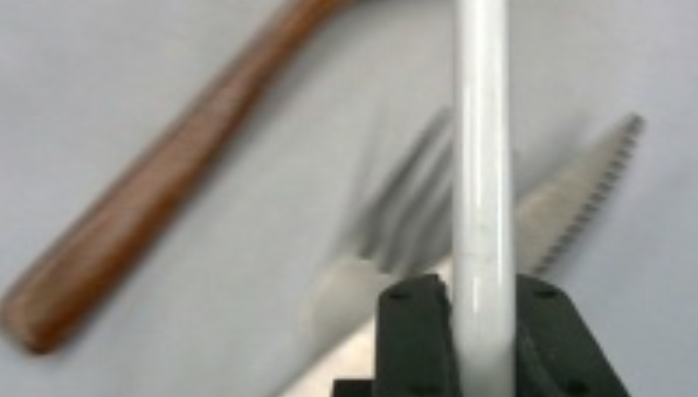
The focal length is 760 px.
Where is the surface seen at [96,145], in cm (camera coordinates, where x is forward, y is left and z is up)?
(18.2, 5.8, 1.2)

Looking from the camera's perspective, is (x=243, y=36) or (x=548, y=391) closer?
(x=548, y=391)

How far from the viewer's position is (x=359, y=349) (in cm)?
16.0

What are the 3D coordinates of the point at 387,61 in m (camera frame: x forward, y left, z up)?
(0.188, -0.010, 0.032)

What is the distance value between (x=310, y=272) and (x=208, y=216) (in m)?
0.03

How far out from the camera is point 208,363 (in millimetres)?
170

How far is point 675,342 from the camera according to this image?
17.1 centimetres

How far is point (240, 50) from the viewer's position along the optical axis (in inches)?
7.41

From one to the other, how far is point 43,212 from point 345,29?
8.2 centimetres

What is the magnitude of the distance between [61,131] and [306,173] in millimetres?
58

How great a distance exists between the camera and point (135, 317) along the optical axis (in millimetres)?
173

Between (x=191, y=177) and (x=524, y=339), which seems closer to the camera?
(x=524, y=339)

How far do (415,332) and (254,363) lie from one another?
85 millimetres

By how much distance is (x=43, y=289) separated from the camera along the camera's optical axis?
16.8cm

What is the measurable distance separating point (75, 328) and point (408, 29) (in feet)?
0.34

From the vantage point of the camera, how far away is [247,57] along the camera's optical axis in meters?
0.18

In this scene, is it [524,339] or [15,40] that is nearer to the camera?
[524,339]

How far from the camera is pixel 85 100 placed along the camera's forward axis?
7.29 inches

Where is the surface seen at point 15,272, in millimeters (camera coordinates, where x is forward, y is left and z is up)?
(175, 75, -17)

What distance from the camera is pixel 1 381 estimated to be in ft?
0.56

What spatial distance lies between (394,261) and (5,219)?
0.292ft
